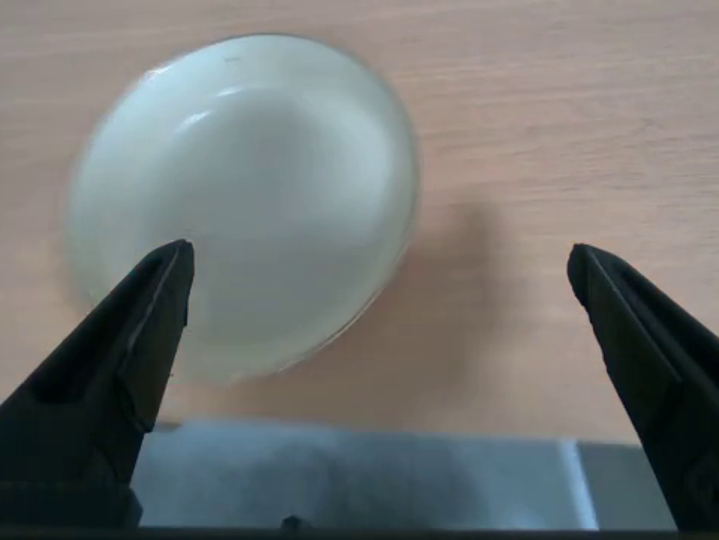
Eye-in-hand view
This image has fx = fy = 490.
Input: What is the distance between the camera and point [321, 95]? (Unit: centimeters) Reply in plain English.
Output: The range from the camera to point [321, 95] is 22 centimeters.
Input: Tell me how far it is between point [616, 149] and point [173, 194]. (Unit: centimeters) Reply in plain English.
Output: The vector from point [616, 149] to point [173, 194] has a length of 18 centimeters.
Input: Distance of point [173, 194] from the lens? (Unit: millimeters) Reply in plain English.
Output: Along the camera's viewing axis, point [173, 194] is 210 millimeters out.
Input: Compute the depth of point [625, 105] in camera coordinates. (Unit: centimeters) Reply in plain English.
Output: Point [625, 105] sits 19 centimeters from the camera.
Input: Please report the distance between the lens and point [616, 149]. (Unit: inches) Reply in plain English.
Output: Point [616, 149] lies at roughly 7 inches from the camera.
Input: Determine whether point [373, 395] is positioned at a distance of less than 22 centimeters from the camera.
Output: Yep.
